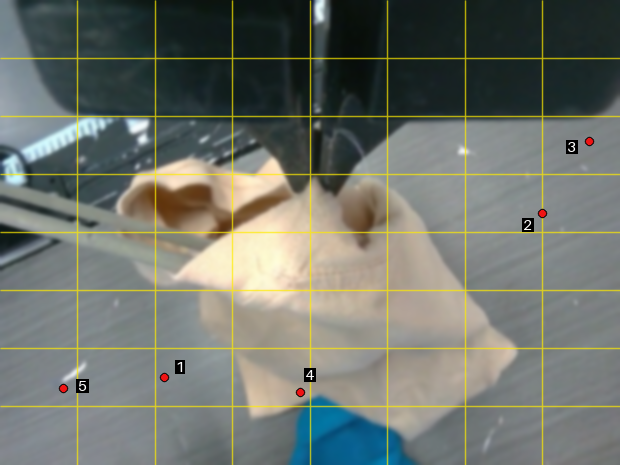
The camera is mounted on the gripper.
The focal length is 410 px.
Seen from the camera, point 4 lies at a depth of 41.0 cm.
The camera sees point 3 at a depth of 41.9 cm.
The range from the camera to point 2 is 41.5 cm.
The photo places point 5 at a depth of 46.0 cm.
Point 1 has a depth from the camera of 44.5 cm.
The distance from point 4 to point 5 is 27.7 cm.
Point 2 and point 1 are 43.9 cm apart.
